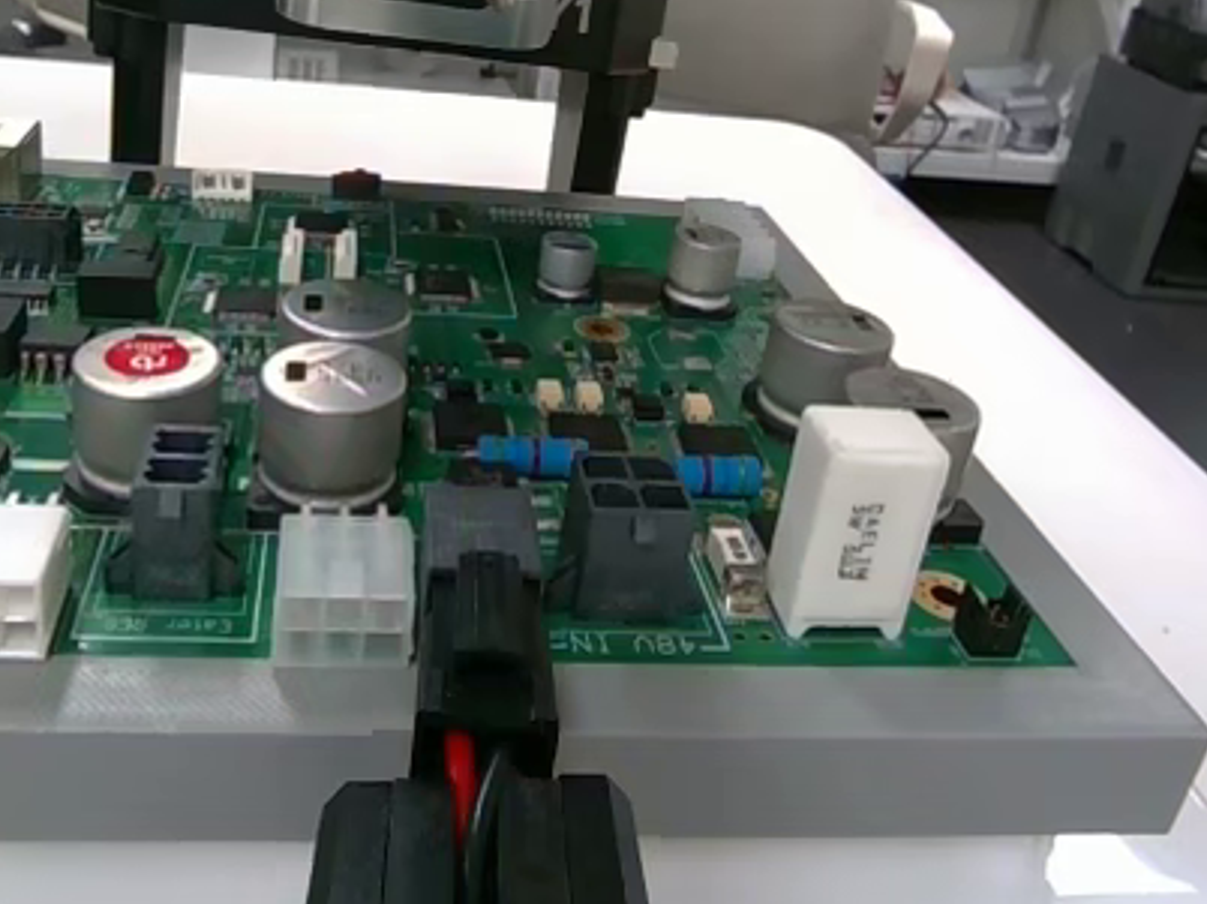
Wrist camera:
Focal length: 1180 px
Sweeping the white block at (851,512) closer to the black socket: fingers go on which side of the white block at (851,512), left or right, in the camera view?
Right.
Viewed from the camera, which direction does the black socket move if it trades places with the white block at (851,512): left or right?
Right.
